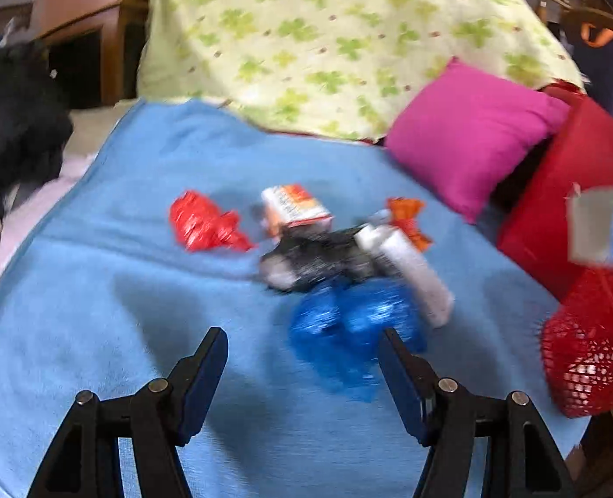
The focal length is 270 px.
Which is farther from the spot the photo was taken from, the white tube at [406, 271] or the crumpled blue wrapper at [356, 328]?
The white tube

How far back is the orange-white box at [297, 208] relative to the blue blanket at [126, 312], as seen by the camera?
0.083 meters

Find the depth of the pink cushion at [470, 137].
0.416 meters

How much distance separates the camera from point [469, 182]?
0.431 meters

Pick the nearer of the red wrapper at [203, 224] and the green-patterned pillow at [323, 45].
The red wrapper

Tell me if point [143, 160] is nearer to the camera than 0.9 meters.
Yes

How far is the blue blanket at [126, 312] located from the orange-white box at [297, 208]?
0.199 meters

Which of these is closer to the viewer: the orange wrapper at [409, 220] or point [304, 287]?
Point [304, 287]

